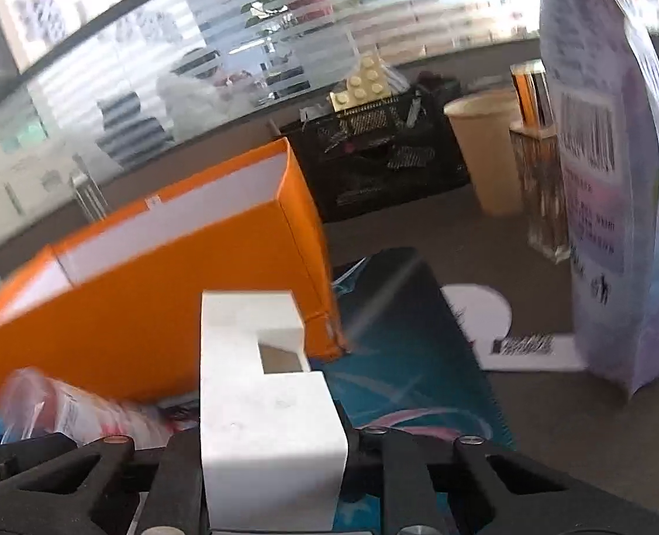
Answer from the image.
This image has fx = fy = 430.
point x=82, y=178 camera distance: 49.3 cm.
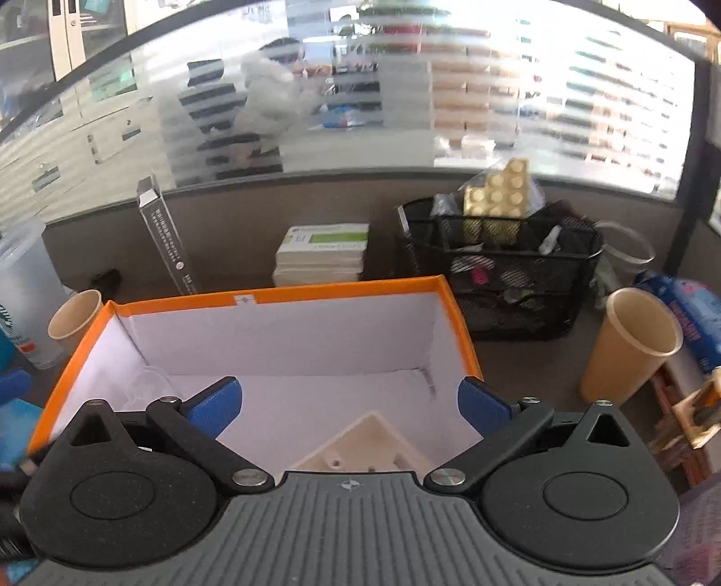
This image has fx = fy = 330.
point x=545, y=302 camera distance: 28.2 cm.
